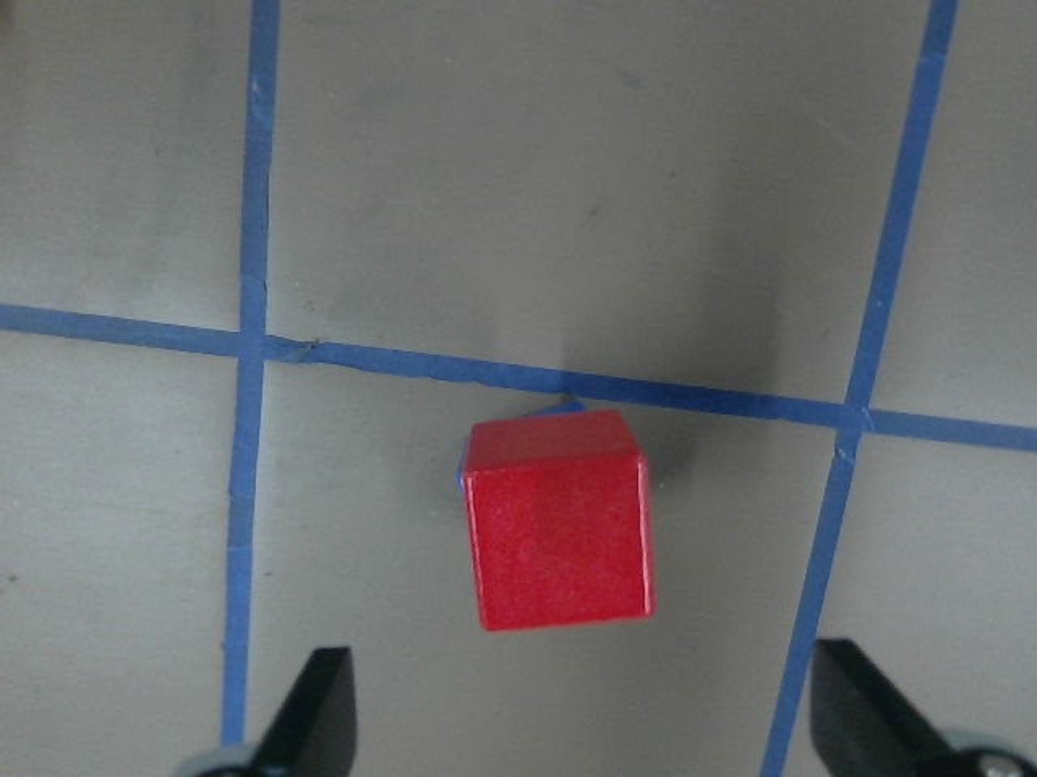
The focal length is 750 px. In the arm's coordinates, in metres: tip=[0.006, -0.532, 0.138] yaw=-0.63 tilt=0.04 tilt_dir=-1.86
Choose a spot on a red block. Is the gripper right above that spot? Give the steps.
Red block: pixel (556, 484)
Where the gripper would land: (562, 571)
Error right in the image ≈ -0.001 m
Error up in the image ≈ 0.025 m
Image right, in the arm's axes = (cos(yaw), sin(yaw)) = (cos(-0.63), sin(-0.63)) = (0.808, -0.589)
Image up, in the arm's axes = (-sin(yaw), cos(yaw)) = (0.589, 0.808)
Move = error right × image right + error up × image up = -0.001 × (0.808, -0.589) + 0.025 × (0.589, 0.808) = (0.014, 0.021) m
Goal = tip + move = (0.006, -0.532) + (0.014, 0.021) = (0.020, -0.511) m
Length of the move = √(0.014² + 0.021²) = 0.025 m
Lined up (within 0.02 m)? 0.025 ≥ 0.02, so no
